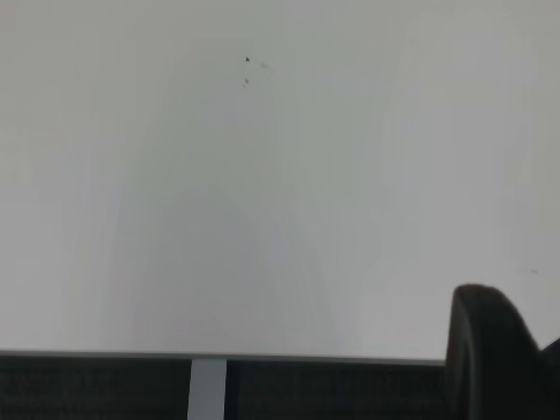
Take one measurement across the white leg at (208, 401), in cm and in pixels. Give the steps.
Physical size ~ 5.9 cm
Edge pixels: (189, 400), (223, 402)
Size in the image = sqrt((223 - 189)**2 + (402 - 400)**2) = 34 px
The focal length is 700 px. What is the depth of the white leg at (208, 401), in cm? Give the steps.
Distance from the camera = focal length * physical size / size in the image = 700 * 5.9 / 34 = 121.5 cm
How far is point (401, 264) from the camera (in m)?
0.488
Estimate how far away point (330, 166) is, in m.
0.520
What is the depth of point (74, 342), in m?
0.467
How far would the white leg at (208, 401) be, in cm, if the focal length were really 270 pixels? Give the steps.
Distance from the camera = focal length * physical size / size in the image = 270 * 5.9 / 34 = 46.9 cm
